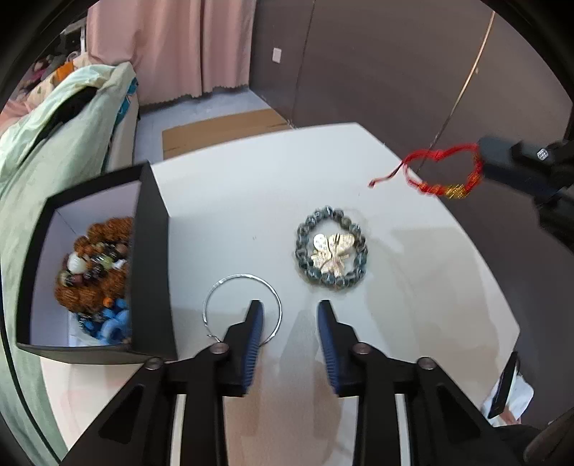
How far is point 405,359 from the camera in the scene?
5.00 inches

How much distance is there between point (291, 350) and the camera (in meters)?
0.127

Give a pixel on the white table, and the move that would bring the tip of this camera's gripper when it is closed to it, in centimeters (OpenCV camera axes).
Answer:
[251,201], offset (-3.1, -7.5, 5.2)

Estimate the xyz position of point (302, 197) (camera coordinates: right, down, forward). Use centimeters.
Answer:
(1.2, -4.6, 19.1)

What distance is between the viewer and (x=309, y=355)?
0.413ft

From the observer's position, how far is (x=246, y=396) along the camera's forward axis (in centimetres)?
10.8

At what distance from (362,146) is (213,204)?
0.647 ft

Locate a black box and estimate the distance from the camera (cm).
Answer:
(153, 251), 11.3 cm

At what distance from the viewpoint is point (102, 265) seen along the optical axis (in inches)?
3.72

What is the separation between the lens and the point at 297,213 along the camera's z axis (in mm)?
181

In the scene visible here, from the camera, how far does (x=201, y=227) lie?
0.164m

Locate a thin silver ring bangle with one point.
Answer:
[242, 308]

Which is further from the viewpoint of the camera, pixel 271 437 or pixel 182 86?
pixel 182 86

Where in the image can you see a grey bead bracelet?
[332,247]

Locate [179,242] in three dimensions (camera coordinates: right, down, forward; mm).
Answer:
(-84, -5, 154)

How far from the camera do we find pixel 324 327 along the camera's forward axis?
98 mm

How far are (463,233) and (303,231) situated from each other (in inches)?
7.52

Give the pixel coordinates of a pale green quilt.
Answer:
(54, 143)

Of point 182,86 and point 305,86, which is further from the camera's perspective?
point 182,86

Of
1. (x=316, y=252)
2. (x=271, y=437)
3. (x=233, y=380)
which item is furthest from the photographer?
(x=316, y=252)

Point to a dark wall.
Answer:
(395,65)

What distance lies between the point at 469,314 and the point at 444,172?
1.623ft

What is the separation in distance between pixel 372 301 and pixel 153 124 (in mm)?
1475
